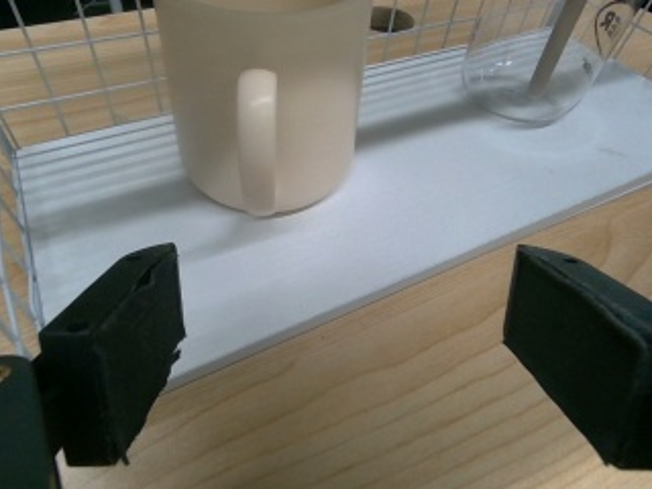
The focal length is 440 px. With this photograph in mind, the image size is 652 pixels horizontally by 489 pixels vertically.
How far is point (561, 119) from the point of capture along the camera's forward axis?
0.28m

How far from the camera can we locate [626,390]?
0.07 meters

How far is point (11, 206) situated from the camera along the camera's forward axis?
0.21 m

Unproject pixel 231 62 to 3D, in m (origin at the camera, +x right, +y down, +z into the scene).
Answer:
(-0.032, -0.061, 0.145)

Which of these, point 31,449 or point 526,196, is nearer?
point 31,449

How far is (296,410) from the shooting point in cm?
16.5

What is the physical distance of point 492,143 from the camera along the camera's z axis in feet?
0.83

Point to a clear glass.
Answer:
(536, 78)

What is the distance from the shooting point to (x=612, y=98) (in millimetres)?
297

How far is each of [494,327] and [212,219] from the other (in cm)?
13.4

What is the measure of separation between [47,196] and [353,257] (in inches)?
5.70

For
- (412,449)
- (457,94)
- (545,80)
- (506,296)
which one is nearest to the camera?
(412,449)

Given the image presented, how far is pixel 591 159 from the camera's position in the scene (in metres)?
0.25

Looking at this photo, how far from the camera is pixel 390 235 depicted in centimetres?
20.4

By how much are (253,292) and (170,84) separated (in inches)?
3.49

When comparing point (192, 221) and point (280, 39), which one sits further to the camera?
point (192, 221)

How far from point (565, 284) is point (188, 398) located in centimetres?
13.5

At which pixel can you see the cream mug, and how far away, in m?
(263, 96), 0.130 m

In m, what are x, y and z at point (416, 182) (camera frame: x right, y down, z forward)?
(0.046, -0.031, 0.228)
